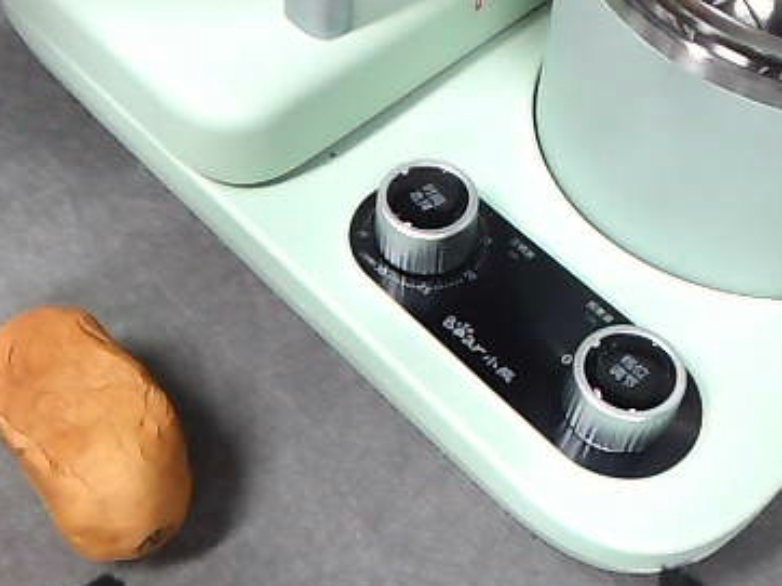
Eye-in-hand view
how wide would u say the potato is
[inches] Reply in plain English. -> The potato: about 1.9 inches.
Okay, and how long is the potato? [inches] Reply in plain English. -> About 3.6 inches.
